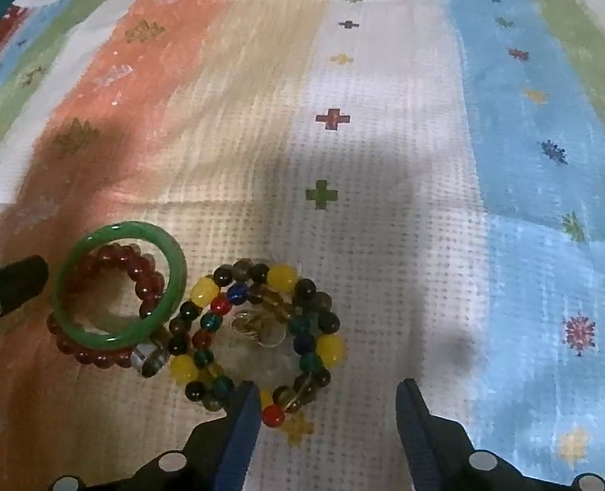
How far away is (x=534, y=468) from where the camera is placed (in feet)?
0.401

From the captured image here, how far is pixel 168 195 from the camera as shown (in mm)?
204

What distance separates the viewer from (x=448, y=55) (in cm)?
24.0

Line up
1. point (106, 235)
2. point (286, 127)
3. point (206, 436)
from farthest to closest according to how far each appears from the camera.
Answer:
point (286, 127) → point (106, 235) → point (206, 436)

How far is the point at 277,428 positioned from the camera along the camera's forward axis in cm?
14.6

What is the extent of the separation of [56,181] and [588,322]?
338 mm

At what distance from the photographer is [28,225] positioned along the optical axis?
0.672 ft

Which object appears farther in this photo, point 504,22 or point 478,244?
point 504,22

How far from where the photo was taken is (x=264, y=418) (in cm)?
13.7

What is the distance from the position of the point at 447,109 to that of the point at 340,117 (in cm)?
6.8

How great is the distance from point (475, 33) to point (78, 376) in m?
0.370

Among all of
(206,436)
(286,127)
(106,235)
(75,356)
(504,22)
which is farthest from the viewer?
(504,22)

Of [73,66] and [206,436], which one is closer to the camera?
[206,436]

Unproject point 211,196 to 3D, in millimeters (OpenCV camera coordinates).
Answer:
(-50, -28, 200)

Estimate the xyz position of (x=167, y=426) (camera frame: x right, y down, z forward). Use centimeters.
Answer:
(-6.4, 8.1, 15.0)

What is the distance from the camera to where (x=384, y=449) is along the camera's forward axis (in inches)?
5.38

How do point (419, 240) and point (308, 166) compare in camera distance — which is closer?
point (419, 240)

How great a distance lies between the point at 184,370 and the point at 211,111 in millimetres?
161

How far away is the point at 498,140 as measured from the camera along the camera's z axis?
7.90 inches

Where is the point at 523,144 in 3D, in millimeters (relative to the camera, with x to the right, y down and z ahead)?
(134, -68, 199)

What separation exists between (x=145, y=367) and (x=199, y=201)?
0.302 ft

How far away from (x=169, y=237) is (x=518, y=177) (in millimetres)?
197

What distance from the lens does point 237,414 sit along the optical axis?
0.311 ft
